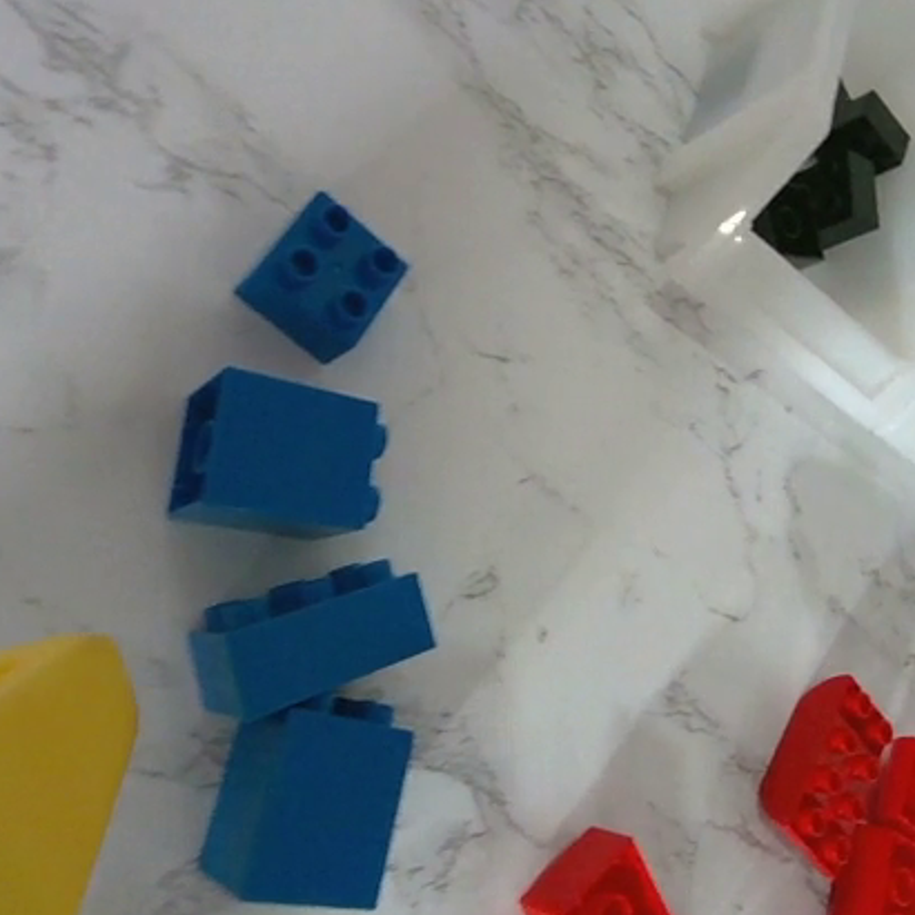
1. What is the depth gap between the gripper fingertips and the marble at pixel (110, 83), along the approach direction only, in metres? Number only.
0.163
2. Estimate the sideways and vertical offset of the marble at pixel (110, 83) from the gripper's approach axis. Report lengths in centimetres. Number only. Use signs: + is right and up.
(-11.9, 3.8)
